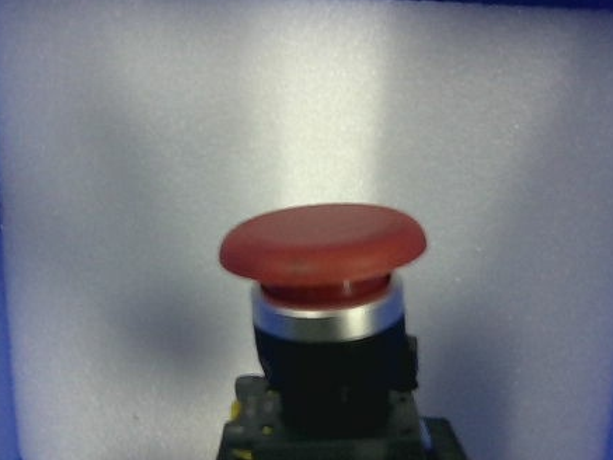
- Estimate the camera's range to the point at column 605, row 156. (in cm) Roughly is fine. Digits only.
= 18
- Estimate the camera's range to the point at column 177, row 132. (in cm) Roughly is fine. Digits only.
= 17
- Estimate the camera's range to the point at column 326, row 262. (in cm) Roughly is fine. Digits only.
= 12
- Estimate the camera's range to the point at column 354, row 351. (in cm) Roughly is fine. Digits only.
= 12
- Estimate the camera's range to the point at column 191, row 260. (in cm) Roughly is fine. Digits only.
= 18
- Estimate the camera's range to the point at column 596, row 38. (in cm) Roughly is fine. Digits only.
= 17
